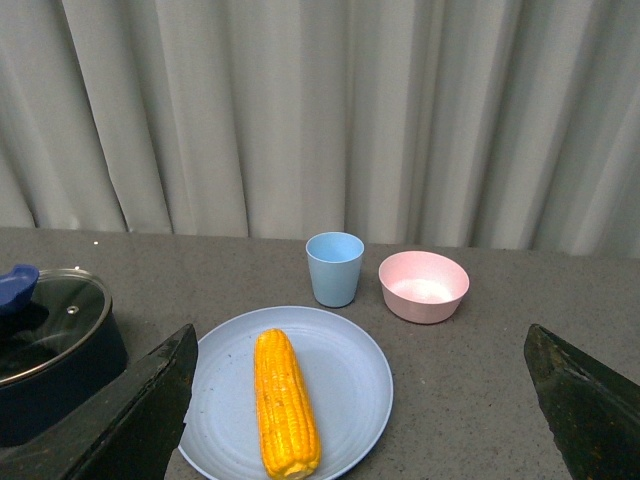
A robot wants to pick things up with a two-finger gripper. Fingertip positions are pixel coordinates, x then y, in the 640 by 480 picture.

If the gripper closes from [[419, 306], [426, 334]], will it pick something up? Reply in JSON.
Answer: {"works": true}

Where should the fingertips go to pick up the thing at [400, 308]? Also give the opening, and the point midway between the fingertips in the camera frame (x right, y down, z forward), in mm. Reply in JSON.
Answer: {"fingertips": [[436, 297], [480, 294]], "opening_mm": 63, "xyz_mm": [187, 69, 537]}

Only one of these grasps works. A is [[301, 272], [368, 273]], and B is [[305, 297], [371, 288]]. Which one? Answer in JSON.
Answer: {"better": "A", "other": "misses"}

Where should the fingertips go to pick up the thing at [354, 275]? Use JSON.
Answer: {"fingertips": [[305, 278], [367, 271]]}

